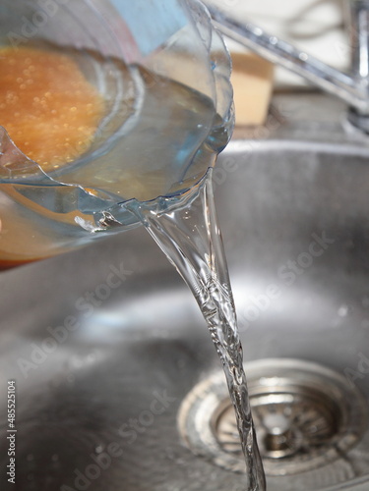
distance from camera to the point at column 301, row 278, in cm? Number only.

94.4

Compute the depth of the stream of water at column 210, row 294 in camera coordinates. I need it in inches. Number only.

28.1

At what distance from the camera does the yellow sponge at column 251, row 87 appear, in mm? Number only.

967

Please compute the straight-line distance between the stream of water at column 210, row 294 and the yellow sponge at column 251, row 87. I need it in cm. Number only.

30.4

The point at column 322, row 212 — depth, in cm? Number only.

95.1

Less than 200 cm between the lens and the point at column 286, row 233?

Yes.

